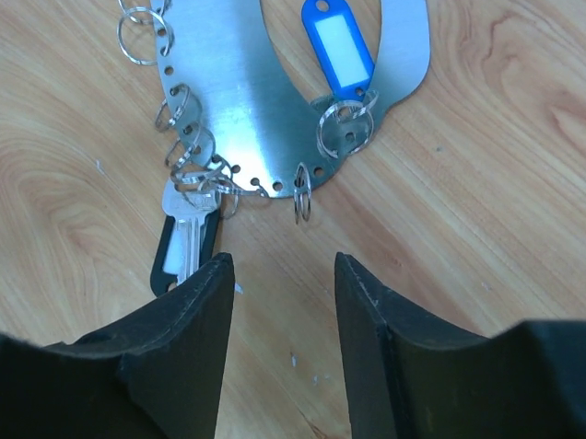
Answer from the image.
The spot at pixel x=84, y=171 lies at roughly 17 cm from the camera.
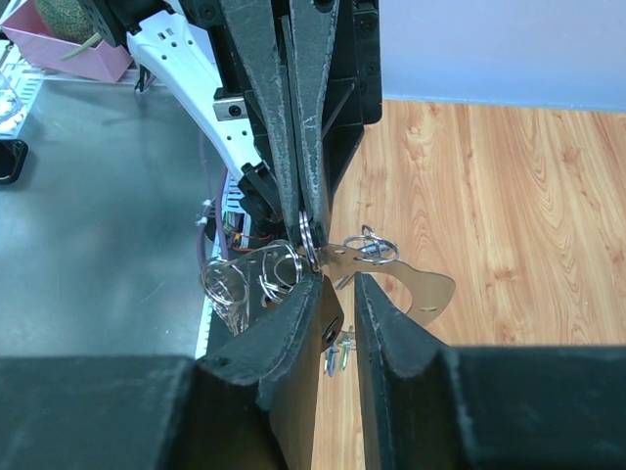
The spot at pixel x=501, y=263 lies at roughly 59 cm from the camera.
